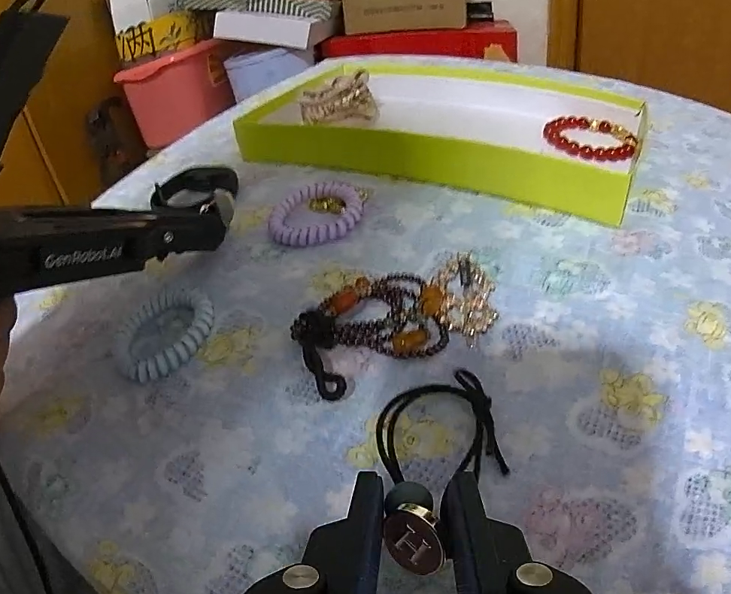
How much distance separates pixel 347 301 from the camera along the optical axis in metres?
0.187

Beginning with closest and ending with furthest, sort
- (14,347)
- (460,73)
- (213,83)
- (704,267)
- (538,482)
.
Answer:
(538,482), (704,267), (14,347), (460,73), (213,83)

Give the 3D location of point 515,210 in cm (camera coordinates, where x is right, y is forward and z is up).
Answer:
(8.0, 24.0, 4.9)

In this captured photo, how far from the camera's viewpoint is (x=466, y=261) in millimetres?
204

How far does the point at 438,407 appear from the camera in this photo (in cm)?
15.6

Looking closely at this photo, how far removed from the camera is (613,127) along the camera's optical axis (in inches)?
12.08

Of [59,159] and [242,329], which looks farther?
[59,159]

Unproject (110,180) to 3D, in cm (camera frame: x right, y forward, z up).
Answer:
(-56.3, 89.2, 27.4)

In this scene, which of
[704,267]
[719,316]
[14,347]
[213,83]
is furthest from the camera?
[213,83]

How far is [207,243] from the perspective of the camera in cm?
22.6

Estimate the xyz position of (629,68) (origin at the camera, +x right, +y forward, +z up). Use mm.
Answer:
(586, 862, 565)

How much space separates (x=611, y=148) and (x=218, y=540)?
12.45 inches

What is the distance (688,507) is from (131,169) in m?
1.102

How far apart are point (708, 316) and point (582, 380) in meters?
0.079

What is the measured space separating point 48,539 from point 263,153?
0.282 m

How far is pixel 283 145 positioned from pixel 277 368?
191 mm

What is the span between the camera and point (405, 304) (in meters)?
0.195

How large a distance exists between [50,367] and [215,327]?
0.105 m

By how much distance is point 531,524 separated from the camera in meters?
0.118

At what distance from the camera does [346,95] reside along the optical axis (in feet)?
1.181

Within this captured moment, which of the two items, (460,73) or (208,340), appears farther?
(460,73)

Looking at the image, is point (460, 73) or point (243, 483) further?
point (460, 73)

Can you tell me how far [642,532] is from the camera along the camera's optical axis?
108mm
